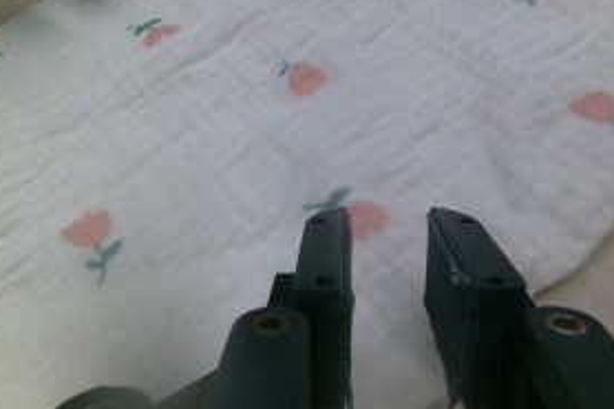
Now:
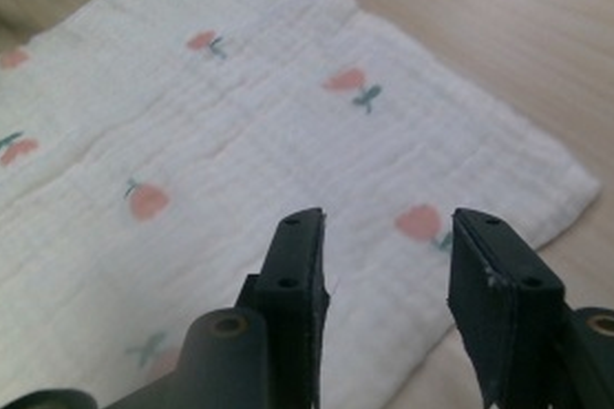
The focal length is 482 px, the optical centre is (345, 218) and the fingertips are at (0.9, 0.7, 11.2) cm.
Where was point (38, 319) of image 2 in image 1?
[205, 179]
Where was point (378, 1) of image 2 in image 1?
out of view
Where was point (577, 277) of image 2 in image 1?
out of view
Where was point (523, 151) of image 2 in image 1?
out of view
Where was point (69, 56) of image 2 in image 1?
out of view
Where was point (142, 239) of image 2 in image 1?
[305, 112]
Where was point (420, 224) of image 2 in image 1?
[597, 108]
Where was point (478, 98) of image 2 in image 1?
out of view
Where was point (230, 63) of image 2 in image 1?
out of view
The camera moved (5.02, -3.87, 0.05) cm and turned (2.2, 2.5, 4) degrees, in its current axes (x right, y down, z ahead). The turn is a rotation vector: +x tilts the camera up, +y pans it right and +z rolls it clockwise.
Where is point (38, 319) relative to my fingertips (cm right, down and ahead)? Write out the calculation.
In image 1: (205, 179)
Lens distortion: small
Corrected for the turn = (205, 179) rotated by (-2.2, -2.5, -4) degrees = (180, 208)
Parallax in x = 180 - 38 = 142 px
Pixels from centre = 180 - 345 = -165 px
Depth = (focal length · move right - pixels from centre · move ahead) / parallax = (482 · 5.02 - (-165) · 0.05) / 142 = (2419.64 - (-8.25)) / 142 = 2427.89 / 142 = 17.1 cm
Right of the camera = (x - centre x) · depth / focal length = (38 - 345) · 17.1 / 482 = -10.9 cm
Down from the camera = (y - centre y) · depth / focal length = (319 - 218) · 17.1 / 482 = 3.6 cm
From the fingertips = (right, down, depth) - fingertips = (-10.9, 3.6, 17.1) - (0.9, 0.7, 11.2) = (-11.8, 2.9, 5.9) cm
Would the fingertips close on that exact spot? no
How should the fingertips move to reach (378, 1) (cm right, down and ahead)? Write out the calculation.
In image 1: out of view, so can't triangulate
Depth by eye ≈ 23.3 cm
Right of the camera = (x - centre x) · depth / focal length = (378 - 345) · 23.3 / 482 = 1.6 cm
Down from the camera = (y - centre y) · depth / focal length = (1 - 218) · 23.3 / 482 = -10.5 cm
From the fingertips = (right, down, depth) - fingertips = (1.6, -10.5, 23.3) - (0.9, 0.7, 11.2) = (0.7, -11.2, 12.1) cm
Would the fingertips close on that exact spot? no
